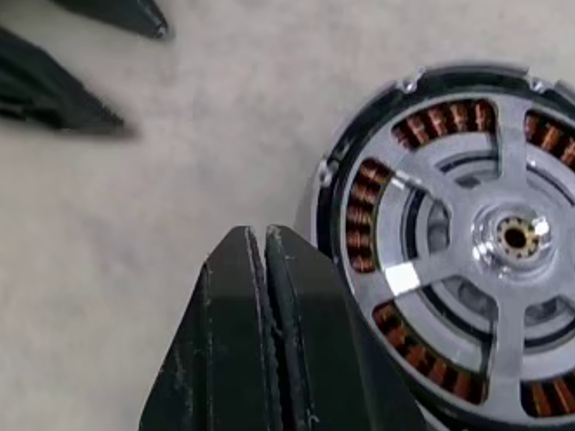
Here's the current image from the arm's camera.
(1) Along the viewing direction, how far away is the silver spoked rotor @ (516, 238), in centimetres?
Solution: Around 16 centimetres.
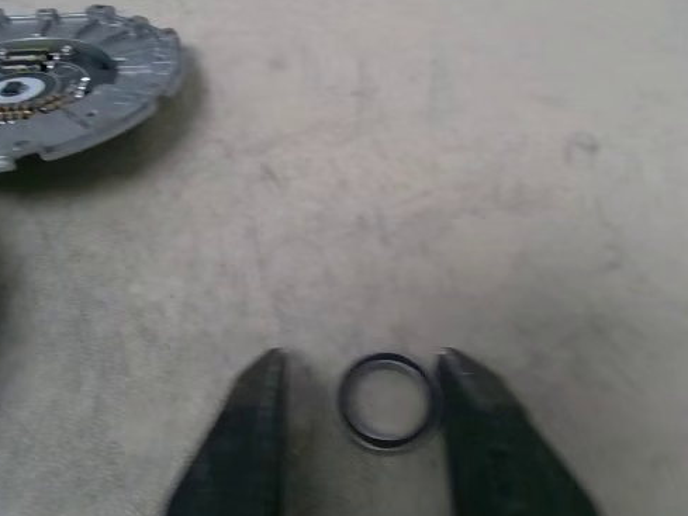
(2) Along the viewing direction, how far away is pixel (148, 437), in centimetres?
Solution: Around 10 centimetres.
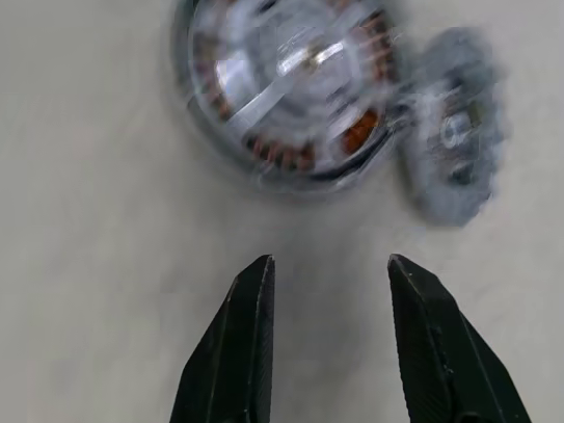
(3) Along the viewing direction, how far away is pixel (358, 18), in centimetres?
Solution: Around 15 centimetres.
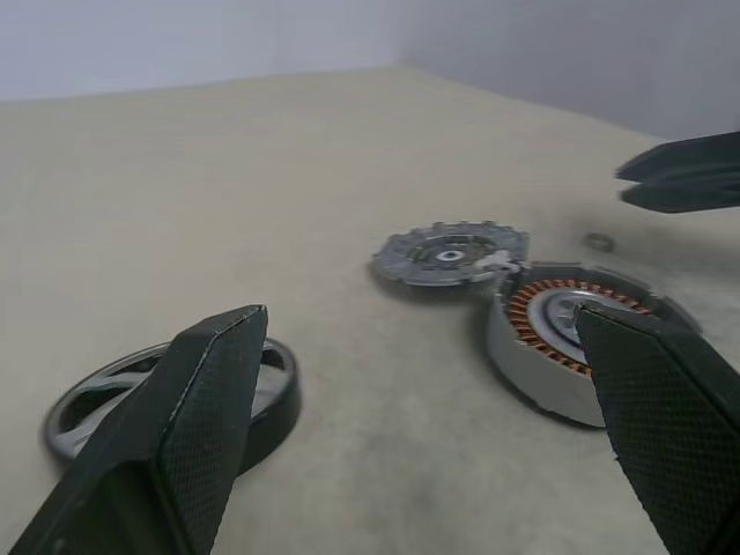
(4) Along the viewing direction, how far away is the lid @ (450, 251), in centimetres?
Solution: Around 25 centimetres.
